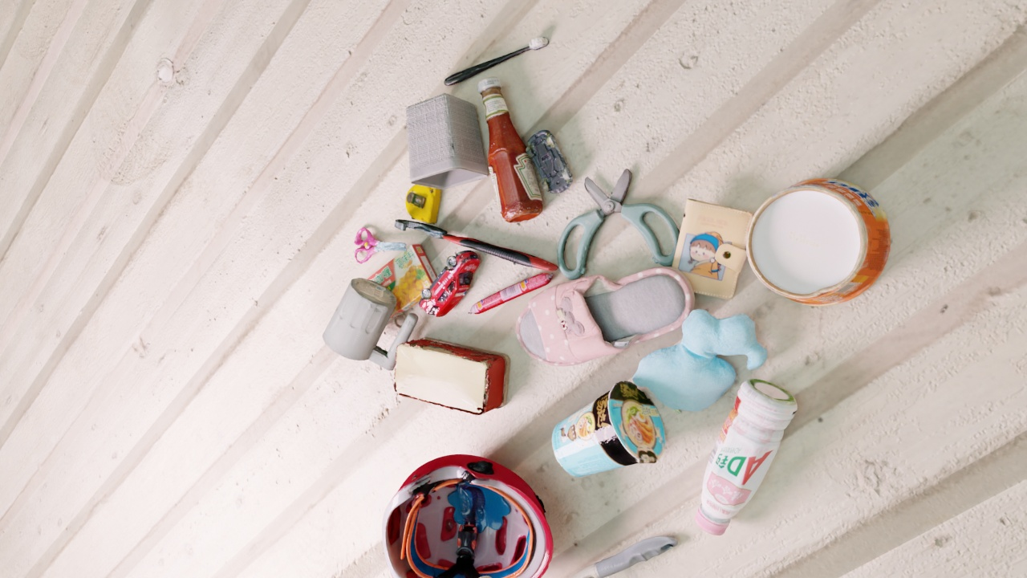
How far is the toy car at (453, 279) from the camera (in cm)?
110.4
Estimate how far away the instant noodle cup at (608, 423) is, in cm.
96.7
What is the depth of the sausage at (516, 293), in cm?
107.2
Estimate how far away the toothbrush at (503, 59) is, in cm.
106.7
